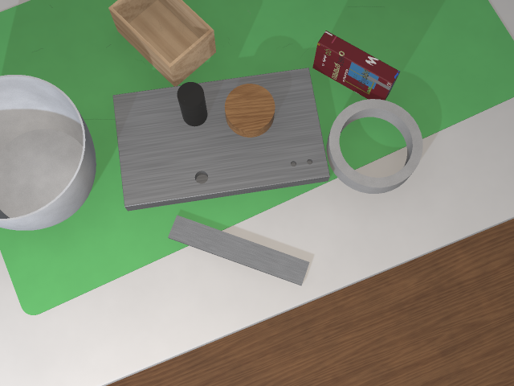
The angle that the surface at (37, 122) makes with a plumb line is 20 deg.
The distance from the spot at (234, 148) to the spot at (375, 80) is 16.1 centimeters.
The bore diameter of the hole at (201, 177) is 1.4 centimeters.
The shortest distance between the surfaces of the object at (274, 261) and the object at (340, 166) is 9.2 centimeters.
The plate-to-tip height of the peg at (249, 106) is 2.0 centimeters.
